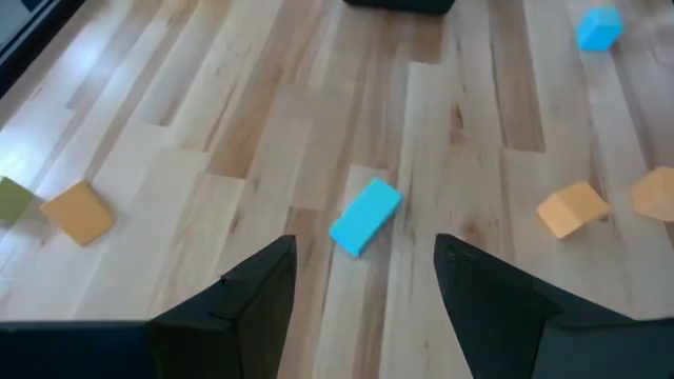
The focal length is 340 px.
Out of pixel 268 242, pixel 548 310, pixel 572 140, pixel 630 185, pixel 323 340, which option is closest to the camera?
pixel 548 310

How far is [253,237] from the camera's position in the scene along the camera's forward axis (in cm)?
27.1

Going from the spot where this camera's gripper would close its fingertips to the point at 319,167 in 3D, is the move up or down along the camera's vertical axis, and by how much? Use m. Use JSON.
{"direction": "up", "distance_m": 0.041}

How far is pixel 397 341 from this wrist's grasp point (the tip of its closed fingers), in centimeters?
15.4

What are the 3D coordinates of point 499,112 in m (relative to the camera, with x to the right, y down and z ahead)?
(0.159, -0.080, 0.336)

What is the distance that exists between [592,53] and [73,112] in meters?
0.553

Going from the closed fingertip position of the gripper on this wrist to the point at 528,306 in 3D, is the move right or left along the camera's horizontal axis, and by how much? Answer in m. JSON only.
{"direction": "right", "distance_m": 0.025}

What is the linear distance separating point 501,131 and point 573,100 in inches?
3.63

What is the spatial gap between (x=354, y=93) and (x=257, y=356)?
309 millimetres

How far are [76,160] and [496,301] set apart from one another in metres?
0.362

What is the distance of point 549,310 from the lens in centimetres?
6.1

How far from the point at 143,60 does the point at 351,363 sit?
0.369m

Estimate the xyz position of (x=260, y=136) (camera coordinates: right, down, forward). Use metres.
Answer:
(-0.074, -0.053, 0.319)

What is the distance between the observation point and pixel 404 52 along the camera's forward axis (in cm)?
37.6

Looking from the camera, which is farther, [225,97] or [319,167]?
[225,97]

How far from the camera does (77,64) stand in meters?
0.366

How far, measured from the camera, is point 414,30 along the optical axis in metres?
0.394

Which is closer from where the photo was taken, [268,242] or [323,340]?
[323,340]

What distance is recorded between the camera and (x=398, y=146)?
315 millimetres

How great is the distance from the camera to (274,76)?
1.171 ft

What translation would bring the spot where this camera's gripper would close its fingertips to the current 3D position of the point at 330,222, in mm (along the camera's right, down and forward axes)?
(-18, 5, 168)

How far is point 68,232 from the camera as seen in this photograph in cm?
26.1

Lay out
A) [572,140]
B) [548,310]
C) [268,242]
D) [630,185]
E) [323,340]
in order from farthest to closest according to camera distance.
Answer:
[572,140]
[630,185]
[268,242]
[323,340]
[548,310]

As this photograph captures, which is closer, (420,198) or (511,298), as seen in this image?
(511,298)

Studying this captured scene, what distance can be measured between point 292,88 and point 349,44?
0.090 meters

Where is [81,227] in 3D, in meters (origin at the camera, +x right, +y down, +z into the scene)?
(-0.202, 0.028, 0.265)

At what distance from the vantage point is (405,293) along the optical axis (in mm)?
251
